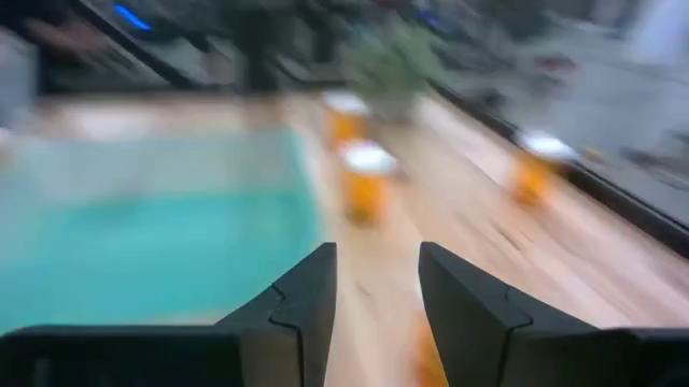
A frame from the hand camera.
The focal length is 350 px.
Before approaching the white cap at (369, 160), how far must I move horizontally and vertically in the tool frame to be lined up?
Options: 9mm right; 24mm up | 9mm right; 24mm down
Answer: 9mm right; 24mm down
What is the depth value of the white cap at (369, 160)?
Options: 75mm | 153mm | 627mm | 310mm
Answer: 310mm
